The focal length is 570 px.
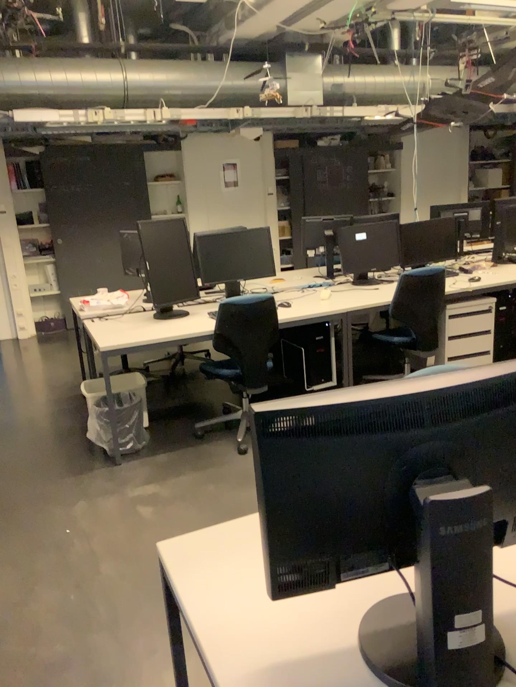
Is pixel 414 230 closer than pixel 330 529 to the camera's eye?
No

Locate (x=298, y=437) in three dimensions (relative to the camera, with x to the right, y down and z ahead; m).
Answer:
(0.06, 0.16, 0.89)

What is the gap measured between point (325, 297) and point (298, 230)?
112 centimetres

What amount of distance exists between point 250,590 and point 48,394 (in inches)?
150

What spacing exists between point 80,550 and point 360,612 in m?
1.82

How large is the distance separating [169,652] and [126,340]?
6.66 ft

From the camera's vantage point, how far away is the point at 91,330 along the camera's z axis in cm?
353

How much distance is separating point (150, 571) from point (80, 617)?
13.3 inches

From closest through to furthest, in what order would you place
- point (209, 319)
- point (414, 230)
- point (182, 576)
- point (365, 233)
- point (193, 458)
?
point (182, 576) < point (193, 458) < point (209, 319) < point (365, 233) < point (414, 230)

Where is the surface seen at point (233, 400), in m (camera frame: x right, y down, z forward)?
(-0.15, 0.43, 3.83)

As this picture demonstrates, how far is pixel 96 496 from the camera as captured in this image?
118 inches

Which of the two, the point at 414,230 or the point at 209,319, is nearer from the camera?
the point at 209,319

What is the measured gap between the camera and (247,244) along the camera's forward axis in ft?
13.4

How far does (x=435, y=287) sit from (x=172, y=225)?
178 centimetres

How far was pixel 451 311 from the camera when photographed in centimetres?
420

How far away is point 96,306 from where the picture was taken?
13.7 feet

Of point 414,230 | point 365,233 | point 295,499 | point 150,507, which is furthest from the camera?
point 414,230

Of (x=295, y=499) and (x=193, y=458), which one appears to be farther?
(x=193, y=458)

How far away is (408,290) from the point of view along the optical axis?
383 centimetres

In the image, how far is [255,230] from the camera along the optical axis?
4.13 m

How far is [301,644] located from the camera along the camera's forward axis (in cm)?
102

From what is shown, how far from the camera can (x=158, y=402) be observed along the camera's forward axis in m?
4.07

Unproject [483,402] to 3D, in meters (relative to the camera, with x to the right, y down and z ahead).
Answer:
(0.38, 0.11, 0.95)
